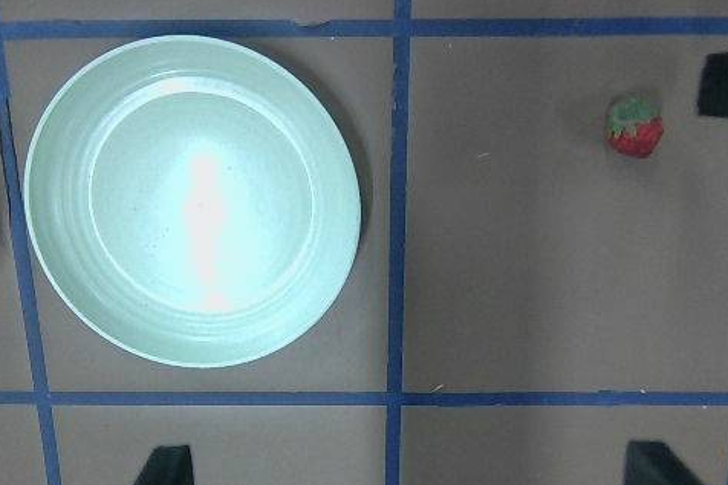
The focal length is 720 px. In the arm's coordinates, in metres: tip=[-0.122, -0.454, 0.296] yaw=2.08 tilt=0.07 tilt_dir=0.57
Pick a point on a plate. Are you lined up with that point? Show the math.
Plate: pixel (193, 201)
Where the gripper would land: (383, 214)
Gap right in the image ≈ -0.116 m
Gap up in the image ≈ 0.011 m
Image right, in the arm's axes = (cos(yaw), sin(yaw)) = (cos(2.08), sin(2.08)) = (-0.487, 0.873)
Image up, in the arm's axes = (-sin(yaw), cos(yaw)) = (-0.873, -0.487)
Move = gap right × image right + gap up × image up = -0.116 × (-0.487, 0.873) + 0.011 × (-0.873, -0.487) = (0.047, -0.107) m
New position = tip + move = (-0.122, -0.454) + (0.047, -0.107) = (-0.075, -0.561) m
Distance to move = √(0.047² + (-0.107)²) = 0.117 m
Lined up (within 0.02 m)? 0.117 ≥ 0.02, so no
